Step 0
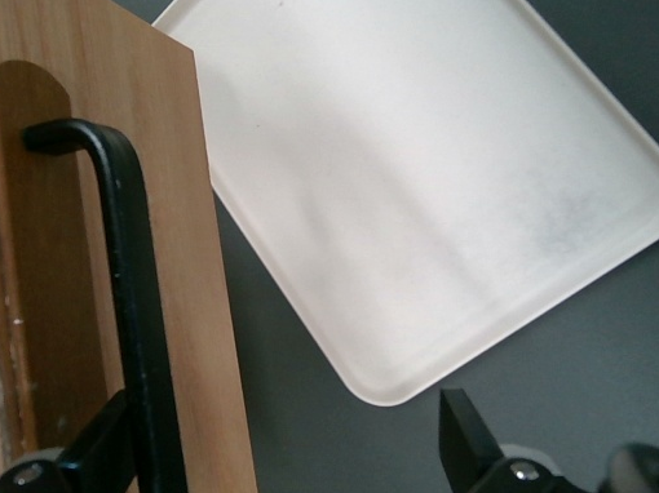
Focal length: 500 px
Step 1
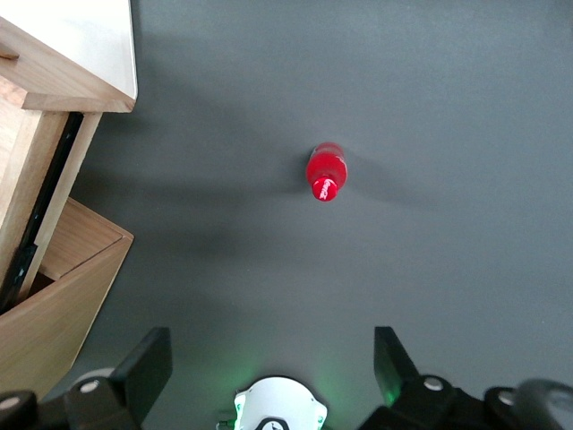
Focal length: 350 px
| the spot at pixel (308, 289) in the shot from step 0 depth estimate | 40.9 cm |
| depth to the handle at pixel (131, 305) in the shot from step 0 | 13.1 cm |
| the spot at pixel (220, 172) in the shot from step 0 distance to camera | 43.0 cm |
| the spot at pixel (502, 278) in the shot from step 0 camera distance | 36.0 cm |
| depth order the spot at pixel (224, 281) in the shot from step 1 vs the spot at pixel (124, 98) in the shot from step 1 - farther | the spot at pixel (224, 281) in the shot from step 1 |
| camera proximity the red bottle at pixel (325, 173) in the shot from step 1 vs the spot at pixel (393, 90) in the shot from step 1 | the red bottle at pixel (325, 173) in the shot from step 1 |
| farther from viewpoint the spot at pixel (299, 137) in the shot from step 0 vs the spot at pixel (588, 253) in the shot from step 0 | the spot at pixel (299, 137) in the shot from step 0 |
